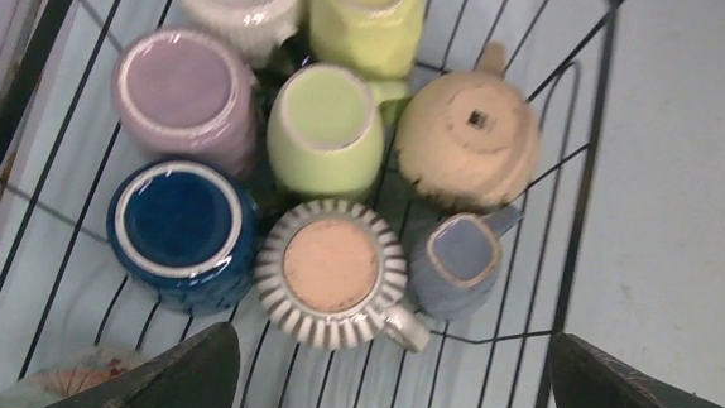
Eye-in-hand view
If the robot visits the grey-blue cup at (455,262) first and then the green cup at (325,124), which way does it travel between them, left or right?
Left.
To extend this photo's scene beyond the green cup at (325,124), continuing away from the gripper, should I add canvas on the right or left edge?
Left.
